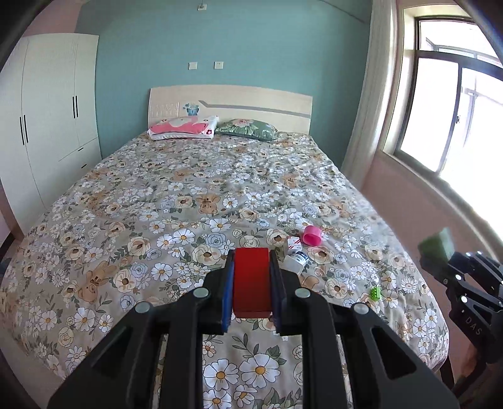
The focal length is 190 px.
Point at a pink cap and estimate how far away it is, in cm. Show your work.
Pixel: (311, 236)
Endpoints: (309, 245), (316, 226)
Apparent size = √((316 - 309)² + (245 - 226)²) = 20 px
Real size ≈ 6.9 cm
Depth = focal length · real size / apparent size = 190 · 6.9 / 20 = 65.5 cm
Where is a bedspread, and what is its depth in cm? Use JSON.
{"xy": [159, 215], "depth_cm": 69.2}
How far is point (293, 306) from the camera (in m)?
0.076
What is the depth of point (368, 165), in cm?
170.6
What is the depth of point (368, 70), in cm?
134.9
